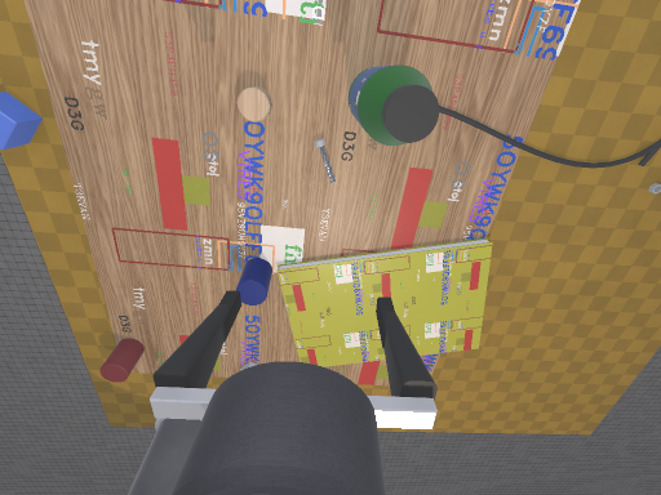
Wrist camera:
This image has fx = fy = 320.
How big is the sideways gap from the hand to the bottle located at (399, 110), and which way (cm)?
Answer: 4.9 cm right.
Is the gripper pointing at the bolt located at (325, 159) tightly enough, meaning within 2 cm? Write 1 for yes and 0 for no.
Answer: 0
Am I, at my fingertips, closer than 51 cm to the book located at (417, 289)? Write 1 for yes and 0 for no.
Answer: 1
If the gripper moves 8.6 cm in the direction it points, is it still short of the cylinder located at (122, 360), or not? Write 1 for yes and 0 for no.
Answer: 1
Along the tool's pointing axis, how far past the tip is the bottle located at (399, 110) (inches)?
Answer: 2.0 in.
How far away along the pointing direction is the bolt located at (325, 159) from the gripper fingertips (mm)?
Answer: 180 mm along the approach axis.
